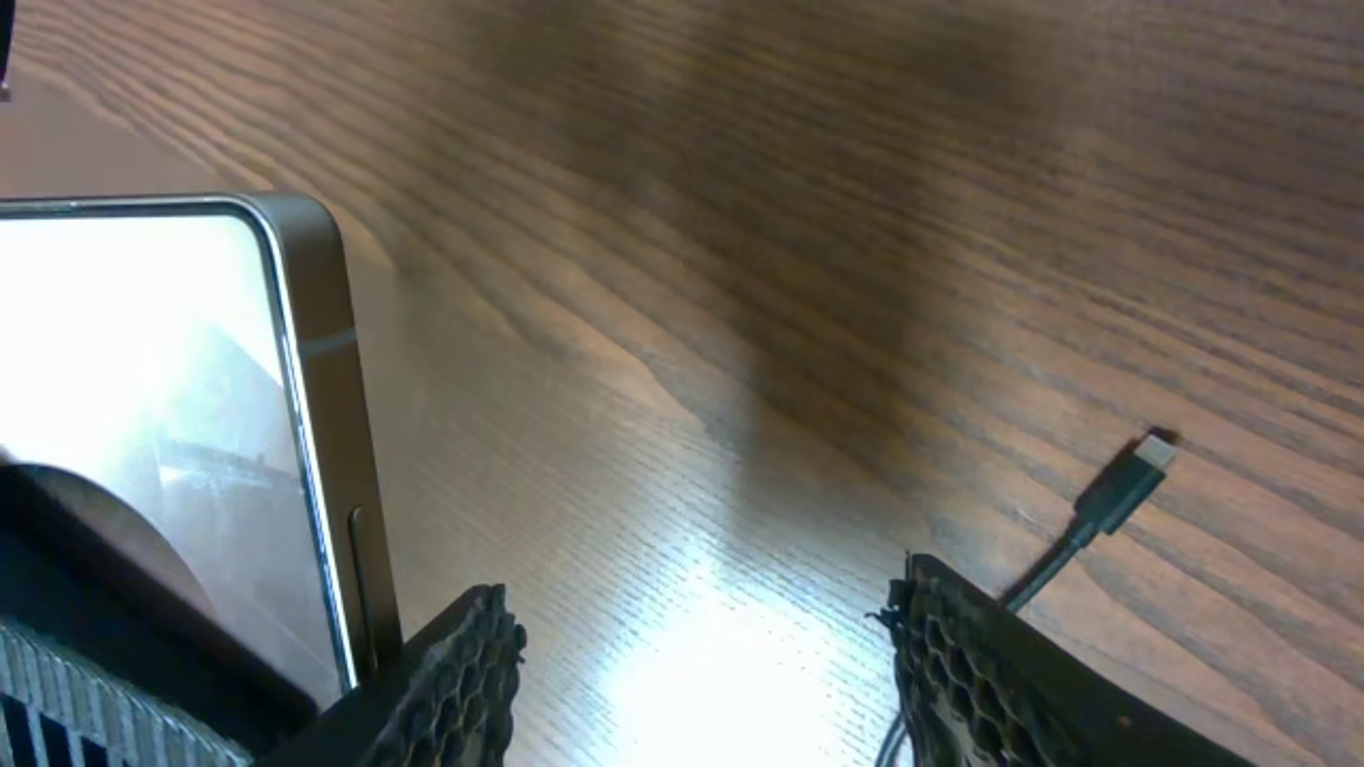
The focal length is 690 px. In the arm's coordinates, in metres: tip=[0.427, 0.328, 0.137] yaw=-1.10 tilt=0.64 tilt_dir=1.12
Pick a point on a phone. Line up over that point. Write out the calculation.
Phone: at (182, 386)
Spot straight below the gripper: (855, 516)
Offset right in the image ≈ -0.038 m
Offset up in the image ≈ 0.033 m
Image right, in the arm's axes = (cos(yaw), sin(yaw)) = (cos(-1.10), sin(-1.10)) = (0.454, -0.891)
Image up, in the arm's axes = (-sin(yaw), cos(yaw)) = (0.891, 0.454)
Move = offset right × image right + offset up × image up = -0.038 × (0.454, -0.891) + 0.033 × (0.891, 0.454) = (0.012, 0.049) m
New position = tip + move = (0.427, 0.328) + (0.012, 0.049) = (0.439, 0.377) m
Length of the move = √(0.012² + 0.049²) = 0.050 m
Lined up to begin with (within 0.02 m)? 0.050 ≥ 0.02, so no
